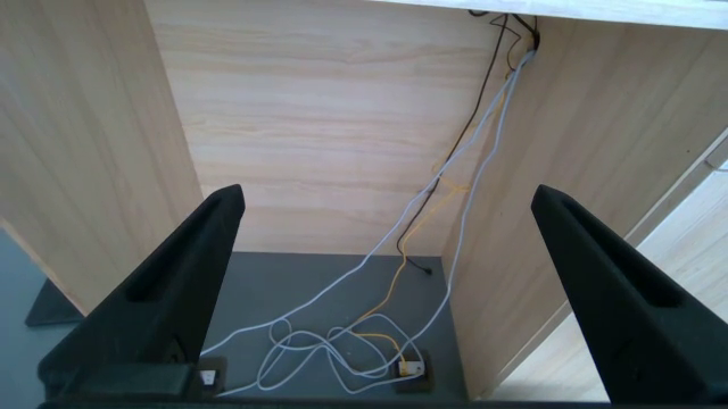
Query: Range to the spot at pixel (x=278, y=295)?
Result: Maybe 112.9 cm.
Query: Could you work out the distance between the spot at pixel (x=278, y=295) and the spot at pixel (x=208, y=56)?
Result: Approximately 66.8 cm.
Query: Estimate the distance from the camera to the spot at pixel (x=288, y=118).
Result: Maybe 87.4 cm.
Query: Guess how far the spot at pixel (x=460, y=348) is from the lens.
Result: Around 106.7 cm.
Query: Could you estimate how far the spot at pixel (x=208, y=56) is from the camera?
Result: The depth is 76.6 cm.
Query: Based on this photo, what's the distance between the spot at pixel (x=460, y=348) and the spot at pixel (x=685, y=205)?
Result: ~74.6 cm
